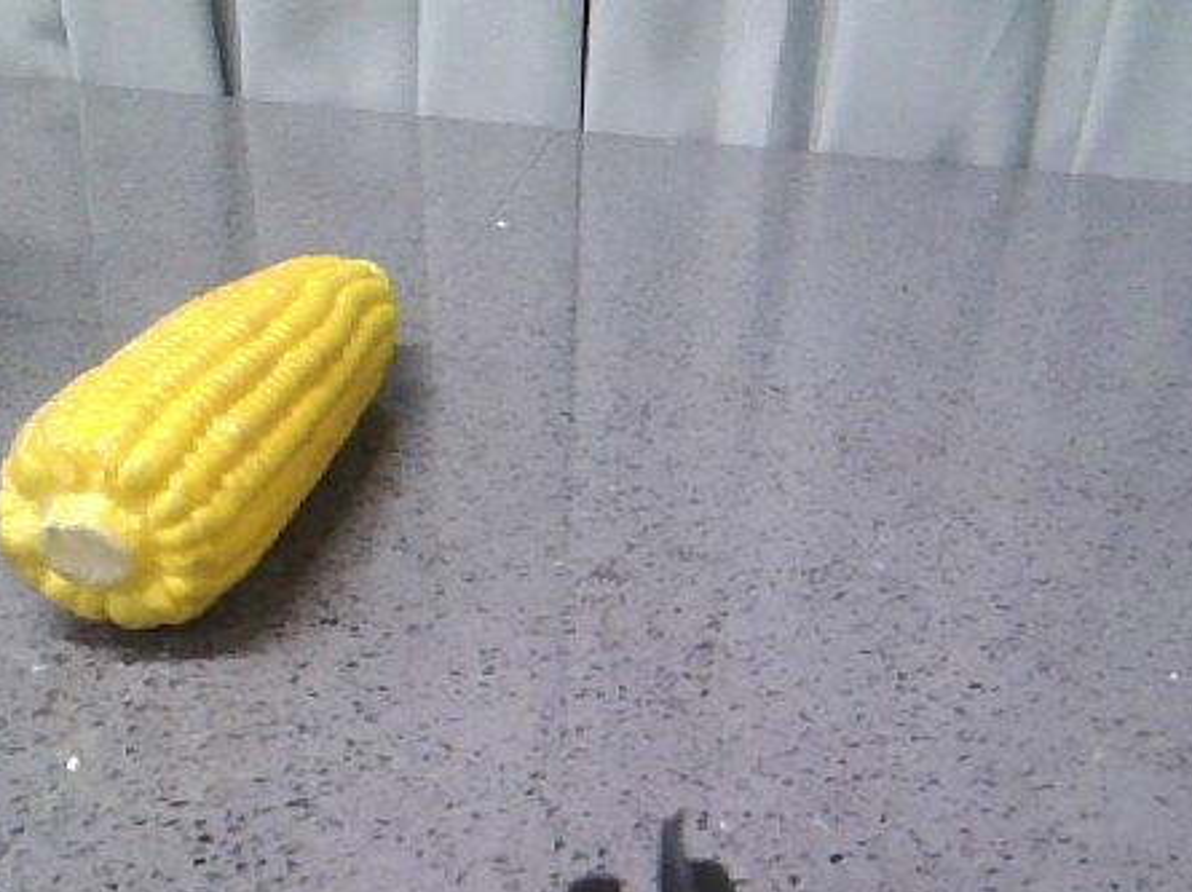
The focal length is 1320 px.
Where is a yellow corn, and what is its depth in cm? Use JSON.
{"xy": [148, 483], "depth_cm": 25.4}
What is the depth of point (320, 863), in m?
0.218
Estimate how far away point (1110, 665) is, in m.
0.287
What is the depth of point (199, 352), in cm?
29.1
